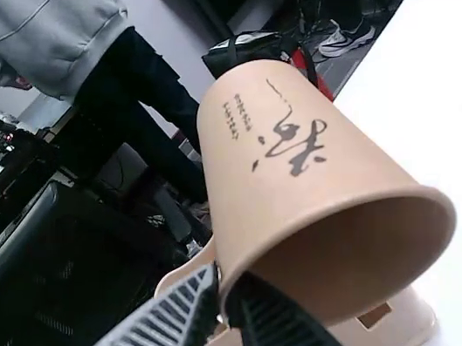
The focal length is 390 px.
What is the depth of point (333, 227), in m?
0.170
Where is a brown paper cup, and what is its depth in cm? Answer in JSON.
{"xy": [316, 213], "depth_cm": 9.9}
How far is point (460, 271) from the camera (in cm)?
33.2
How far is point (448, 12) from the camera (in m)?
0.522
